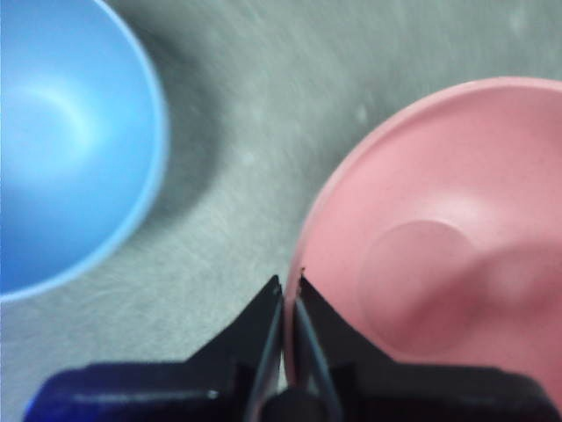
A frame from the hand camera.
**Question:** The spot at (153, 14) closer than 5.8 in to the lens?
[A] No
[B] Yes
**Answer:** [A] No

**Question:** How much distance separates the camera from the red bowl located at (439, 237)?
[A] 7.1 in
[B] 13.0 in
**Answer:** [A] 7.1 in

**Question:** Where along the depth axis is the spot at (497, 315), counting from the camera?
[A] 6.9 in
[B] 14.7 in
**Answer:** [A] 6.9 in

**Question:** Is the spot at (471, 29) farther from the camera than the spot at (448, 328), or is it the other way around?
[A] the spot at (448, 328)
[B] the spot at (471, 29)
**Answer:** [B] the spot at (471, 29)

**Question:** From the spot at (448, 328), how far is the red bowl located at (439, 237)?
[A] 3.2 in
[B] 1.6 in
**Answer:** [B] 1.6 in

